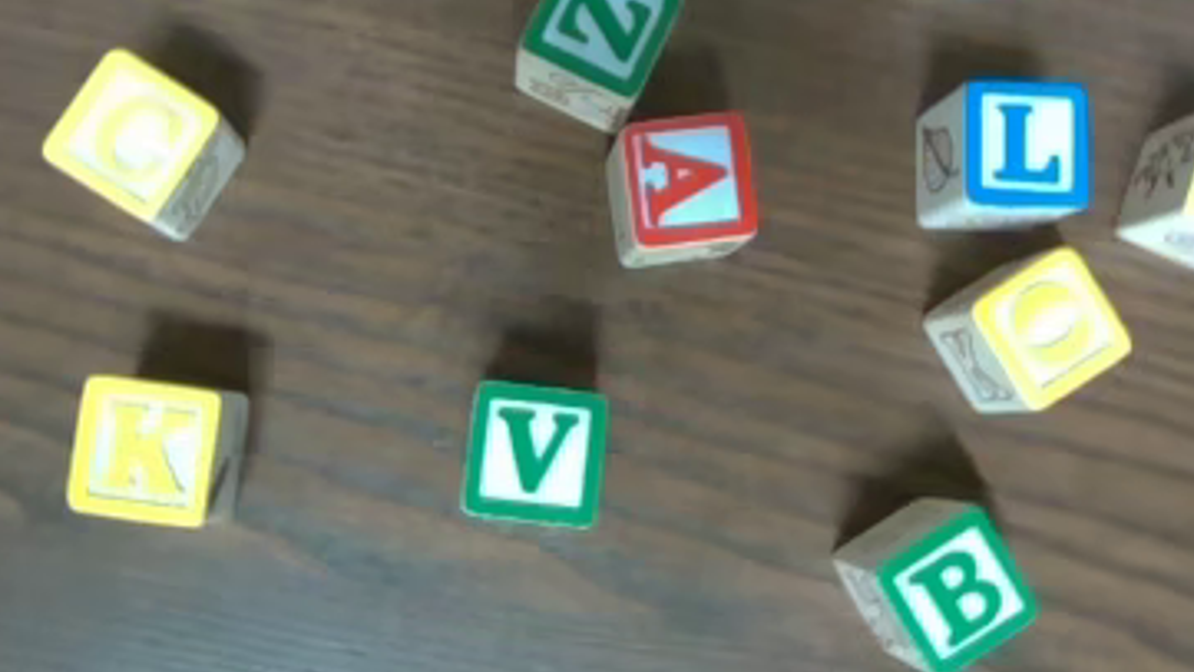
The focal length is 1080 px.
Prompt: If the camera wanted to lean toward the yellow-faced cube seen at 1026,332, which way would it lean, right or left?
Response: right

Prompt: If x increases rightward in the image, is the image x of the yellow cube seen at 137,144 minus the image x of the yellow-faced cube seen at 1026,332 negative or positive?
Response: negative

Prompt: Which is safer from a crop that removes the bottom part of the photo, the yellow-faced cube seen at 1026,332 or the yellow cube seen at 137,144?
Response: the yellow cube

Prompt: If the items were numbered upward starting from the bottom of the picture, which of the yellow cube seen at 137,144 or the yellow-faced cube seen at 1026,332 gets the larger number?
Response: the yellow cube

Prompt: Gust hitting the yellow cube seen at 137,144 on its outward-facing side: would it move left or right in the photo?
Response: right

